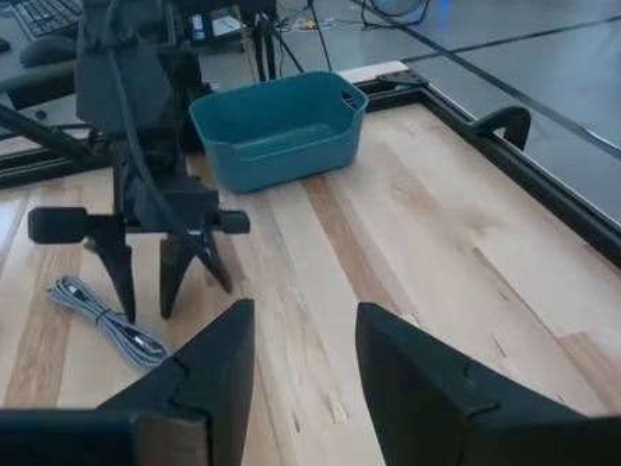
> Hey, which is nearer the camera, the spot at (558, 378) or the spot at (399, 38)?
spot at (558, 378)
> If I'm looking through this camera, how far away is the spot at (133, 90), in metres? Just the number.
0.30
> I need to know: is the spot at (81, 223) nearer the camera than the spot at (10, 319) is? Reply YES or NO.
YES
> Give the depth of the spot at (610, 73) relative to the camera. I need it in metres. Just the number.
2.98
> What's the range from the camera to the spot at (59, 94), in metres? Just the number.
0.81
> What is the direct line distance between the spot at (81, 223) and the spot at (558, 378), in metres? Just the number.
0.37
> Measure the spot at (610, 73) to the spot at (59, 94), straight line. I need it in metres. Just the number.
3.24
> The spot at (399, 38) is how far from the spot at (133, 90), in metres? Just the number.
3.80
